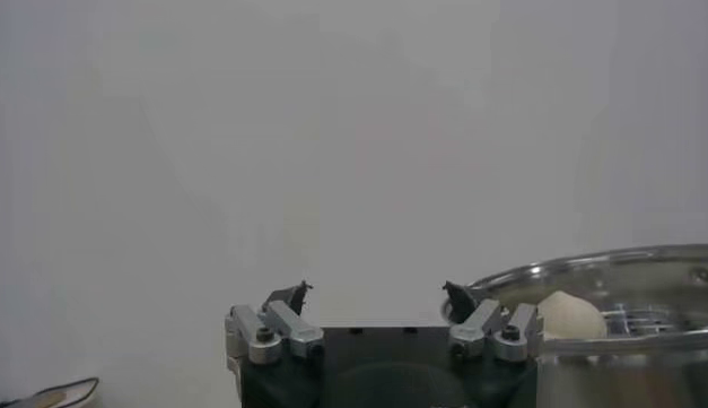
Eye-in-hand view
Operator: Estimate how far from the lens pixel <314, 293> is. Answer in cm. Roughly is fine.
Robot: 65
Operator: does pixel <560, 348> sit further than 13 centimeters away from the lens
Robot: yes
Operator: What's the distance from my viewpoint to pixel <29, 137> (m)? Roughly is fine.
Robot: 0.64
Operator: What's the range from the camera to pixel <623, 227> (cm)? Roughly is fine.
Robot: 65
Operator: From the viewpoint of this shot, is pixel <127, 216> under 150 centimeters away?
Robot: yes
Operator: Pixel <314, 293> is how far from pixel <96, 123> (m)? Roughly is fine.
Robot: 0.48
